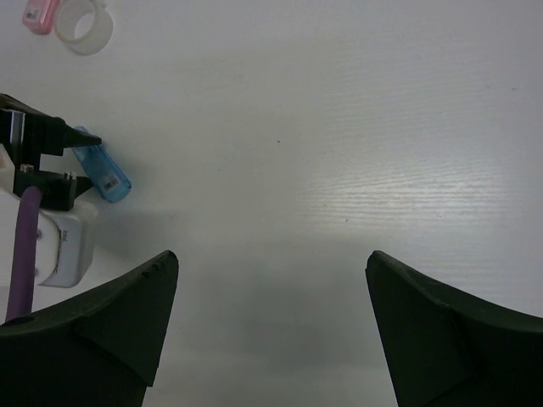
[request] Taking 0.17 meters as the threshold, is the spot at pixel <271, 82> beyond it from the camera? Write 1 for yes and 0 for no.
[reply] 1
[request] From where this photo was taken, how far away is the spot at pixel <288, 108> (metres)?
[reply] 0.274 meters
[request] Calculate the distance from the spot at pixel <265, 353> to the spot at pixel <194, 83>. Give it in metres.
[reply] 0.236 meters
[request] How far does the camera sit from the spot at pixel <299, 69> (metres)?
[reply] 0.275 meters
[request] What is the true 3D distance from the spot at pixel <271, 82> to the spot at pixel <288, 108> (metres)?
[reply] 0.027 meters
[request] Depth estimate for the spot at pixel <142, 125>, please. Give it in metres.
[reply] 0.301 meters
[request] I want to know how far the spot at pixel <265, 353> is from the camera. Give it in metres.
[reply] 0.265 meters
[request] The spot at pixel <163, 103> to the spot at pixel <299, 69>, how far (metres)?
[reply] 0.124 meters
